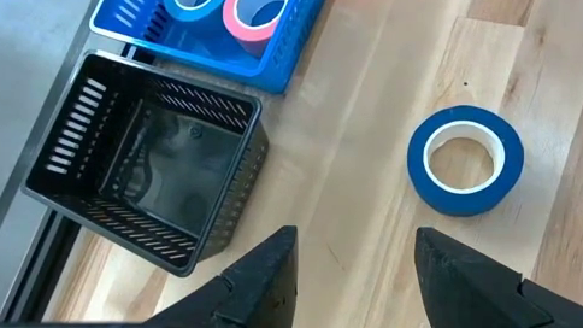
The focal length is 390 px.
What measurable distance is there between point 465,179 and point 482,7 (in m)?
0.12

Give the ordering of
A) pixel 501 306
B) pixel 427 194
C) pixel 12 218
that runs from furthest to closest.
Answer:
1. pixel 12 218
2. pixel 427 194
3. pixel 501 306

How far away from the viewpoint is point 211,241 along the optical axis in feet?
0.78

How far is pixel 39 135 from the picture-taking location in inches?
64.12

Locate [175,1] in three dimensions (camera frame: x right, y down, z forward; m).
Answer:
(-0.089, -0.125, 0.316)

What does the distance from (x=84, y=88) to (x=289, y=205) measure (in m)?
0.17

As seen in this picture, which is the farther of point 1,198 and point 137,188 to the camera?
point 1,198

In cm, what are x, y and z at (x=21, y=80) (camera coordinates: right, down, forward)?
(-113.8, -35.0, 175.0)

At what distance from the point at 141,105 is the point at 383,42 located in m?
0.20

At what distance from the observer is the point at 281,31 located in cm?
23.9

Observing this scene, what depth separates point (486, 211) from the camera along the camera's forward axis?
0.729 ft

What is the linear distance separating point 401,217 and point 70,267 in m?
0.26

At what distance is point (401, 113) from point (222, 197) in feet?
0.42

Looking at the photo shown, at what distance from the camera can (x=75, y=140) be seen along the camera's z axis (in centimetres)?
30.2

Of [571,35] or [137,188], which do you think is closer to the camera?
[571,35]

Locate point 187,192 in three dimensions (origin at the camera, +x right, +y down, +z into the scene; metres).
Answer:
(-0.077, 0.022, 0.298)

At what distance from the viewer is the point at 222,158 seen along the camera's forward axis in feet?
0.97

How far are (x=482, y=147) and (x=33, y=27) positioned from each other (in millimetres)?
2088

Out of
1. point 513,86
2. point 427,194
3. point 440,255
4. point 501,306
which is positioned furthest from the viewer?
point 513,86

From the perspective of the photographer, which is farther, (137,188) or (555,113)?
(137,188)

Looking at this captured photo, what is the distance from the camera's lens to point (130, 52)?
32.7 centimetres

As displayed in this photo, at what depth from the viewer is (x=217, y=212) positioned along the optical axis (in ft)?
0.74

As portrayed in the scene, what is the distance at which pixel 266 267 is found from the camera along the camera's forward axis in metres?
0.08
